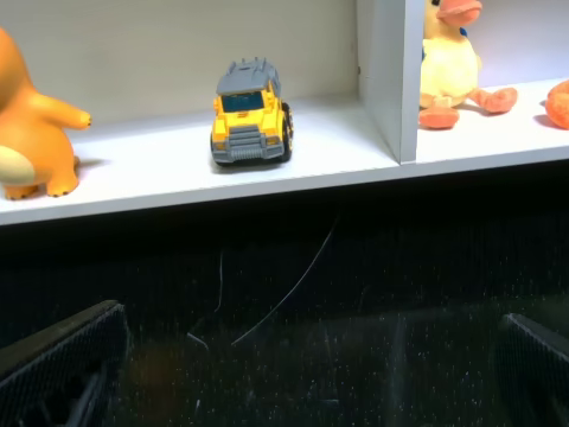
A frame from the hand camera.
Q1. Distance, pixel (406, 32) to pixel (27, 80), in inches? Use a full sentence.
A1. The Euclidean distance from pixel (406, 32) to pixel (27, 80) measures 11.2 inches.

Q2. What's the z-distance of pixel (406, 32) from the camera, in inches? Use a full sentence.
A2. The camera is separated from pixel (406, 32) by 9.8 inches.

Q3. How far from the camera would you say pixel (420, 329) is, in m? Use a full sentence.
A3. The camera is separated from pixel (420, 329) by 0.276 meters.

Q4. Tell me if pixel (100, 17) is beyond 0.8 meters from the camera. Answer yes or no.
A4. no

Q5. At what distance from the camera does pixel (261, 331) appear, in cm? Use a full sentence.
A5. Pixel (261, 331) appears at a camera distance of 29.5 centimeters.

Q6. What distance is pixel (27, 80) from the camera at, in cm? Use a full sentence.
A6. Measured from the camera, pixel (27, 80) is 30.0 centimeters away.

